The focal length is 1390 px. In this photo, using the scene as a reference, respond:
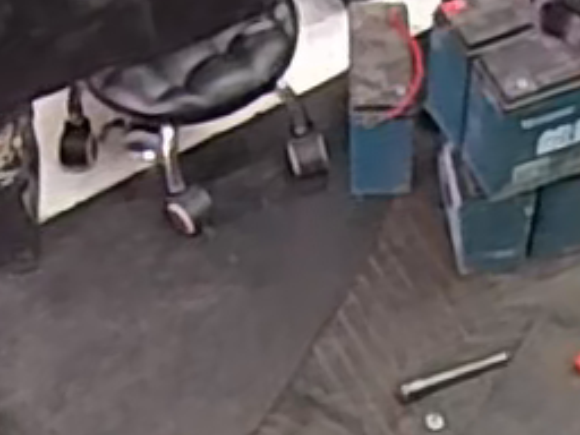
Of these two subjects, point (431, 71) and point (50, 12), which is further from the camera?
point (431, 71)

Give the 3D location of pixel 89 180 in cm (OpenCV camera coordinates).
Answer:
(-25.7, -4.8, 177.4)

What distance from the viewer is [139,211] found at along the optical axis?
67.61 inches

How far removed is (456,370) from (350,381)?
0.397 feet

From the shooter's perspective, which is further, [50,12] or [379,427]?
[379,427]

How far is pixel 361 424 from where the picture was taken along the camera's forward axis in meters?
1.52

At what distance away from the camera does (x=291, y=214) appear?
66.79 inches

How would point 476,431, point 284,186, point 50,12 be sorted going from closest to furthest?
point 50,12
point 476,431
point 284,186

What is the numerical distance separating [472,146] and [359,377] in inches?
11.33

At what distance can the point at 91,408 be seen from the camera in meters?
1.56

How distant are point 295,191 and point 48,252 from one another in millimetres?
311

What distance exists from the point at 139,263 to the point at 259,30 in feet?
1.05

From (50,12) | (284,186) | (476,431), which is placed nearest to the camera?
(50,12)

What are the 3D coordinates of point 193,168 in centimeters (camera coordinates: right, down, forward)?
(-12.0, -6.1, 173.2)

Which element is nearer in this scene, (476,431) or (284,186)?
(476,431)

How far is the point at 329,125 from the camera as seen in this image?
175.7 centimetres

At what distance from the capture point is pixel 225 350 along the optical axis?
5.243 ft

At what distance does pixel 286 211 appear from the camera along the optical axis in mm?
1700

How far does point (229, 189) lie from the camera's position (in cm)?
170.9

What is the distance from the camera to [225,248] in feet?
5.52

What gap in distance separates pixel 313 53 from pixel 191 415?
1.867ft

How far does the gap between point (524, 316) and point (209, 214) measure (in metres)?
0.39

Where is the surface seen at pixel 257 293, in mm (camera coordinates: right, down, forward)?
(-39, 90, 1647)
